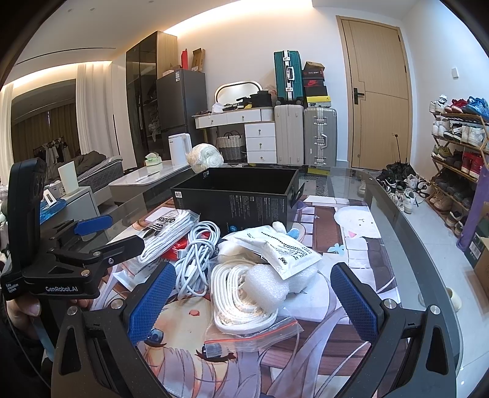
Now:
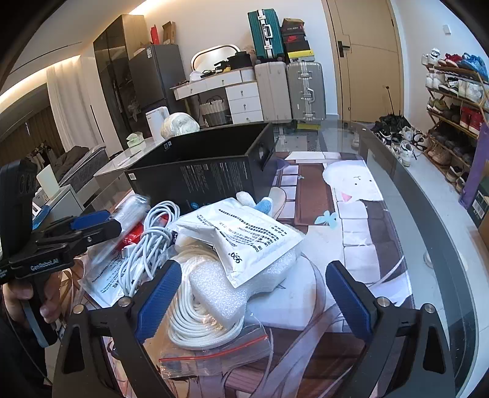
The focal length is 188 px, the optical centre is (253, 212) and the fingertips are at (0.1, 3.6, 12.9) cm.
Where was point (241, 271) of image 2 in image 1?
[286, 269]
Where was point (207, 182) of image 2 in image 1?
[249, 210]
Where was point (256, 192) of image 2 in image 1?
[287, 224]
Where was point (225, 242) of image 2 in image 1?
[275, 251]
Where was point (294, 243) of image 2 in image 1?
[316, 259]
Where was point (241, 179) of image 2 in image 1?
[278, 212]
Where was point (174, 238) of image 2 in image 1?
[215, 251]
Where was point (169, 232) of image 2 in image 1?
[213, 245]
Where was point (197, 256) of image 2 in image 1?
[242, 264]
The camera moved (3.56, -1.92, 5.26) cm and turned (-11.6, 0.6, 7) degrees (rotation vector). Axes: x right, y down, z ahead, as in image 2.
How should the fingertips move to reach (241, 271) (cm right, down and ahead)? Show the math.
In image 1: (286, 269)
Lens distortion: small
Corrected for the turn = (286, 269) rotated by (11.6, -0.6, -7) degrees = (287, 225)
Shift in x = 287 - 241 = 46 px
Pixels from centre = 287 - 253 = 34 px
Depth = (focal length * move right - pixels from centre * move ahead) / shift = (188 * 3.56 - 34 * 5.26) / 46 = (669.28 - 178.84) / 46 = 490.44 / 46 = 10.7 cm
Right of the camera = (x - centre x) * depth / focal length = (241 - 253) * 10.7 / 188 = -0.7 cm
Down from the camera = (y - centre y) * depth / focal length = (271 - 212) * 10.7 / 188 = 3.4 cm
From the fingertips = (right, down, depth) - fingertips = (-0.7, 3.4, 10.7) - (0.1, 3.6, 12.9) = (-0.8, -0.2, -2.2) cm
Is that point where the fingertips would close? yes
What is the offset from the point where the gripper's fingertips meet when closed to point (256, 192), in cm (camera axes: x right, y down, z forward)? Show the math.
In image 1: (287, 224)
Lens distortion: small
Corrected for the turn = (287, 224) rotated by (11.6, -0.6, -7) degrees = (284, 182)
Shift in x = 284 - 256 = 28 px
Pixels from centre = 284 - 253 = 31 px
Depth = (focal length * move right - pixels from centre * move ahead) / shift = (188 * 3.56 - 31 * 5.26) / 28 = (669.28 - 163.06) / 28 = 506.22 / 28 = 18.1 cm
Right of the camera = (x - centre x) * depth / focal length = (256 - 253) * 18.1 / 188 = 0.3 cm
Down from the camera = (y - centre y) * depth / focal length = (192 - 212) * 18.1 / 188 = -1.9 cm
From the fingertips = (right, down, depth) - fingertips = (0.3, -1.9, 18.1) - (0.1, 3.6, 12.9) = (0.2, -5.5, 5.2) cm
Is that point where the fingertips would close? no
